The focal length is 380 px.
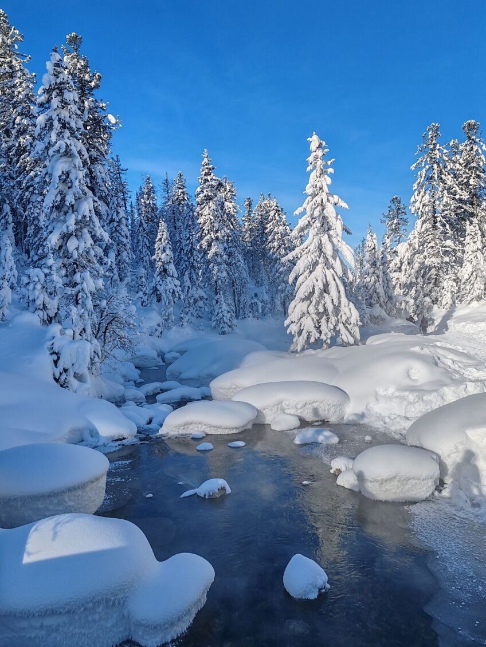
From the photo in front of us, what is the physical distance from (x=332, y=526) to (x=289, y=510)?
40.4 inches

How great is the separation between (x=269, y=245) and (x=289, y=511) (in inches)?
1506

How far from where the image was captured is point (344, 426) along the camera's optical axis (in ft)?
45.4

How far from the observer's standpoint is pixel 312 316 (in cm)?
2253

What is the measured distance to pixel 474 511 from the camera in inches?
310

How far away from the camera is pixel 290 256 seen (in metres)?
23.3

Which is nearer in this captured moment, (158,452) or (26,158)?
(158,452)

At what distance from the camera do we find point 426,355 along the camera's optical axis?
1541cm

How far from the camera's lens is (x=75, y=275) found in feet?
55.5

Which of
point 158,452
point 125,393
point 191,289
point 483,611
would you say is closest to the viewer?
point 483,611

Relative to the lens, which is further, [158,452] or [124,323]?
[124,323]

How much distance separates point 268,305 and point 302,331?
1159 inches

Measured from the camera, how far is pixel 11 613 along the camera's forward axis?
448cm

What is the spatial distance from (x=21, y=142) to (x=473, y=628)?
113ft

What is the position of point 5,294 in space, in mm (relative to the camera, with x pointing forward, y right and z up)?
(18234, -11497, 1401)

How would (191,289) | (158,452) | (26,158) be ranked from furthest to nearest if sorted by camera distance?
1. (191,289)
2. (26,158)
3. (158,452)

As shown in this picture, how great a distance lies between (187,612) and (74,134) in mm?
18767

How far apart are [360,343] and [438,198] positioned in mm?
15123

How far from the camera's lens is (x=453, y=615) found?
5.40 m

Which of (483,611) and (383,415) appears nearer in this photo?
(483,611)

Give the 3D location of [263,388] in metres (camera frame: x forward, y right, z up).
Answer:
(15.55, 0.84, -2.69)

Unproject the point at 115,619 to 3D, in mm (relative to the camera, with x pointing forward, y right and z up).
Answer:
(4887, -1654, -3839)

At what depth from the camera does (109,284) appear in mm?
31578
